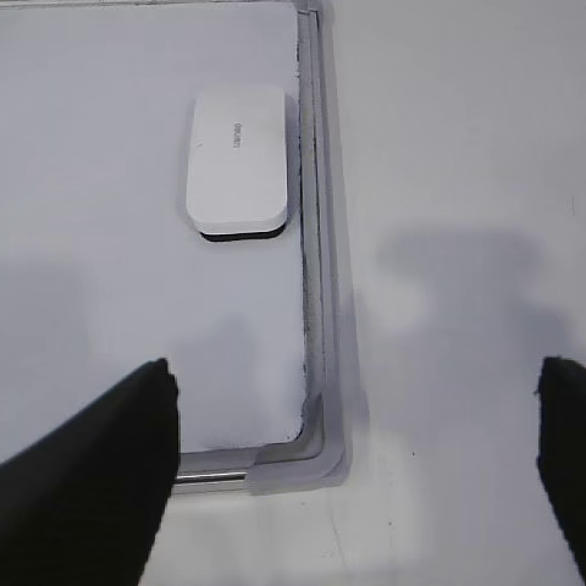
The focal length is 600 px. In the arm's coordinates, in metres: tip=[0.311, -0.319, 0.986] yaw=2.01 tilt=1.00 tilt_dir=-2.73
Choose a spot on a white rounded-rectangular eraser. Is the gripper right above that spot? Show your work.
White rounded-rectangular eraser: at (236, 176)
Where the gripper would land: (329, 551)
Error right in the image ~ -0.062 m
Error up in the image ~ 0.210 m
Image right, in the arm's axes = (cos(yaw), sin(yaw)) = (cos(2.01), sin(2.01)) = (-0.425, 0.905)
Image up, in the arm's axes = (-sin(yaw), cos(yaw)) = (-0.905, -0.425)
Move = error right * image right + error up * image up = -0.062 * (-0.425, 0.905) + 0.210 * (-0.905, -0.425) = (-0.164, -0.145) m
New position = tip + move = (0.311, -0.319) + (-0.164, -0.145) = (0.147, -0.464) m
Distance to move = sqrt((-0.164)**2 + (-0.145)**2) = 0.219 m
Lined up (within 0.02 m)? 0.219 >= 0.02, so no
